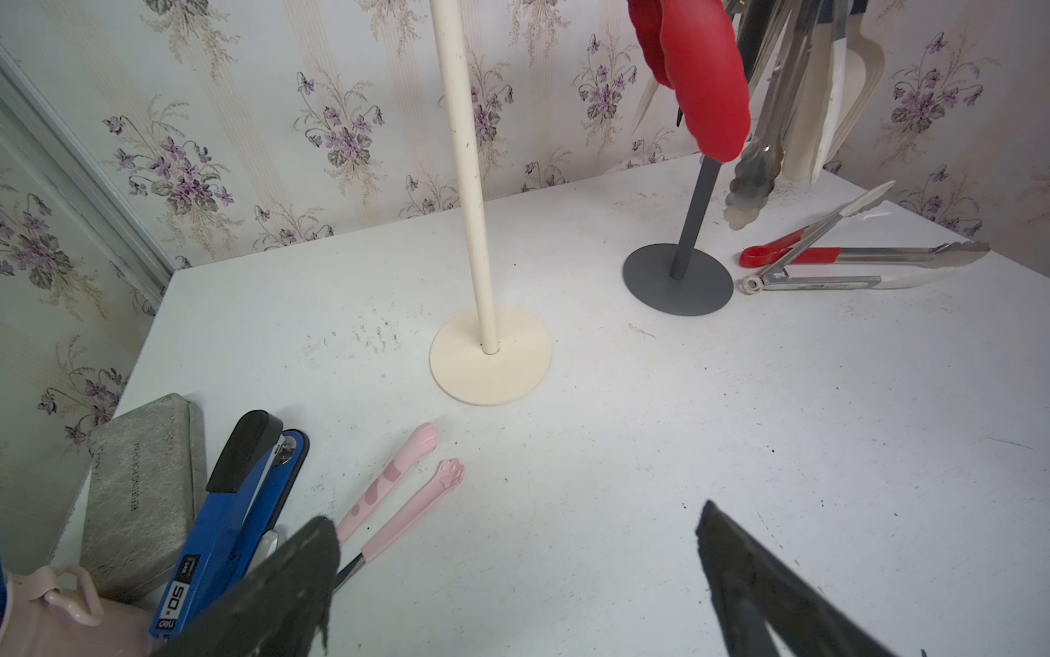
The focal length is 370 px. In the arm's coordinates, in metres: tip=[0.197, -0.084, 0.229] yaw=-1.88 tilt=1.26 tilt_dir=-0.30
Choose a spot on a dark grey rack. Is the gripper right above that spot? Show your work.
Dark grey rack: pixel (675, 284)
Spot straight below the gripper: (533, 649)
Error right in the image ≈ 0.197 m
Error up in the image ≈ 0.344 m
Image right, in the arm's axes = (cos(yaw), sin(yaw)) = (cos(-1.88), sin(-1.88)) = (-0.304, -0.953)
Image up, in the arm's axes = (-sin(yaw), cos(yaw)) = (0.953, -0.304)
Move = error right × image right + error up × image up = 0.197 × (-0.304, -0.953) + 0.344 × (0.953, -0.304) = (0.268, -0.292) m
New position = tip + move = (0.197, -0.084) + (0.268, -0.292) = (0.465, -0.376) m
Length of the move = √(0.268² + (-0.292)²) = 0.396 m
Lined up (within 0.02 m)? 0.396 ≥ 0.02, so no
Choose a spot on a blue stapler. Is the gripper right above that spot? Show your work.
Blue stapler: pixel (238, 511)
Spot straight below the gripper: (533, 649)
Error right in the image ≈ -0.223 m
Error up in the image ≈ 0.075 m
Image right, in the arm's axes = (cos(yaw), sin(yaw)) = (cos(-1.88), sin(-1.88)) = (-0.304, -0.953)
Image up, in the arm's axes = (-sin(yaw), cos(yaw)) = (0.953, -0.304)
Move = error right × image right + error up × image up = -0.223 × (-0.304, -0.953) + 0.075 × (0.953, -0.304) = (0.139, 0.190) m
New position = tip + move = (0.197, -0.084) + (0.139, 0.190) = (0.336, 0.106) m
Length of the move = √(0.139² + 0.190²) = 0.235 m
Lined up (within 0.02 m)? 0.235 ≥ 0.02, so no
